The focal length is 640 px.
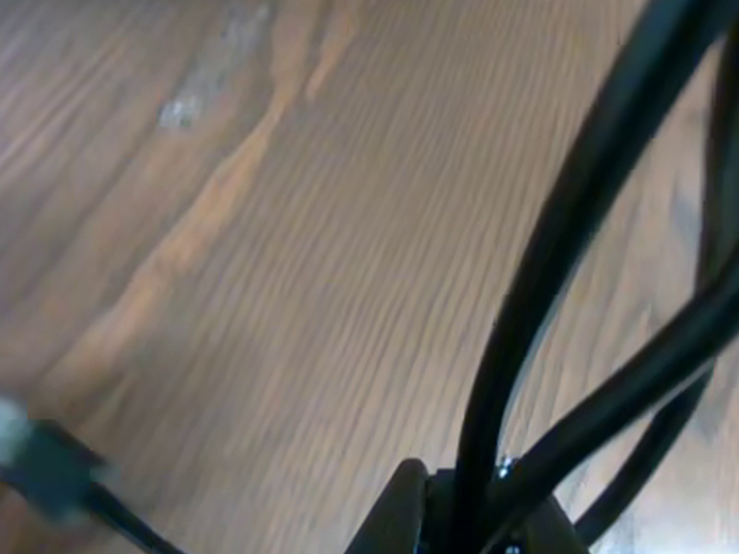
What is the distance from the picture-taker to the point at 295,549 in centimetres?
21.3

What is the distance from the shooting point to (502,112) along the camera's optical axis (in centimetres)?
31.4

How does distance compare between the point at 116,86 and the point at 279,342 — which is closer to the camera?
the point at 279,342

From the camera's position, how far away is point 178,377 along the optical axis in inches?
9.22

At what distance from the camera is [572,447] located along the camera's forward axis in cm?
7.2

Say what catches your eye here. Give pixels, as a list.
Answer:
- black cable (728, 194)

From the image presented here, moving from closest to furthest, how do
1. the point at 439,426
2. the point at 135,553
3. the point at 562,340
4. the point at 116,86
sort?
1. the point at 135,553
2. the point at 439,426
3. the point at 562,340
4. the point at 116,86

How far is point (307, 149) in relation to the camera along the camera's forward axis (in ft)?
0.94

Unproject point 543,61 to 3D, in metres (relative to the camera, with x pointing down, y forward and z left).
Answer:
(-0.118, 0.335, -0.095)

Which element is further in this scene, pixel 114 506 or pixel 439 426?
pixel 439 426

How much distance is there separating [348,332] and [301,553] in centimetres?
7.9

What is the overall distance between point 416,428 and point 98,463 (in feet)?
0.34

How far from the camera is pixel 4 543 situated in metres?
0.21

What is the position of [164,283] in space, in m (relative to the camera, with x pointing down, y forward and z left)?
(0.002, 0.249, 0.074)

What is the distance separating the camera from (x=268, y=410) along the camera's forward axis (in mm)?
233

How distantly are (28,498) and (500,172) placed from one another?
0.22 metres

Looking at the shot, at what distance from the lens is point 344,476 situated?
8.87 inches
